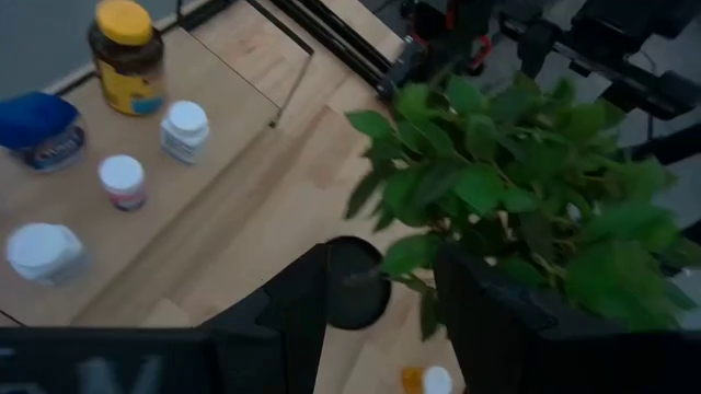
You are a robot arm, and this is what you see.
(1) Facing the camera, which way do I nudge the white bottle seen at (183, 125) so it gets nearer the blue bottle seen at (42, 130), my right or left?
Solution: right
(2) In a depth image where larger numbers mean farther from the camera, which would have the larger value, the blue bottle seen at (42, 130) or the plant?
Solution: the blue bottle
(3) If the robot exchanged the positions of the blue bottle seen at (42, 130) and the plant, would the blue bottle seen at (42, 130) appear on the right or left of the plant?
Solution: right
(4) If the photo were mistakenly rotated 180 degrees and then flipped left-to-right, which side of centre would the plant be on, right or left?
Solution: right
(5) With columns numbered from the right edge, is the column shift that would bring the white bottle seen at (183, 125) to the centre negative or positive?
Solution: negative
